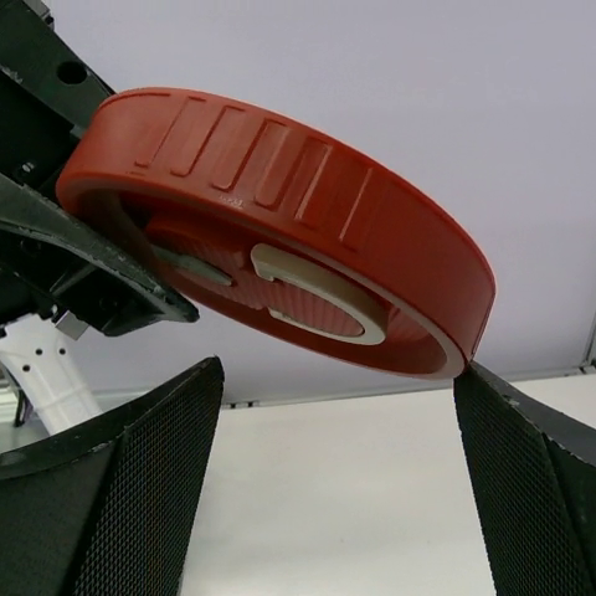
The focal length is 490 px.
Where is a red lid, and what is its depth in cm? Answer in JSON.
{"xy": [275, 224], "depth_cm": 8.1}
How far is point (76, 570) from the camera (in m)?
0.070
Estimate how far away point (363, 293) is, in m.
0.116
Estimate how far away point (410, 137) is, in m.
0.677
